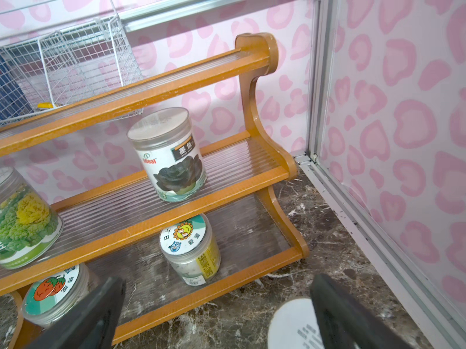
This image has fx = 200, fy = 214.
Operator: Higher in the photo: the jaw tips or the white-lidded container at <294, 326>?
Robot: the jaw tips
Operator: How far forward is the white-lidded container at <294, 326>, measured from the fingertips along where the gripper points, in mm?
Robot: approximately 51 mm
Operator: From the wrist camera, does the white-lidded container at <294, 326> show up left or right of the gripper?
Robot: right
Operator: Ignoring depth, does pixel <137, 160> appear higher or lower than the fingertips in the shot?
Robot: higher
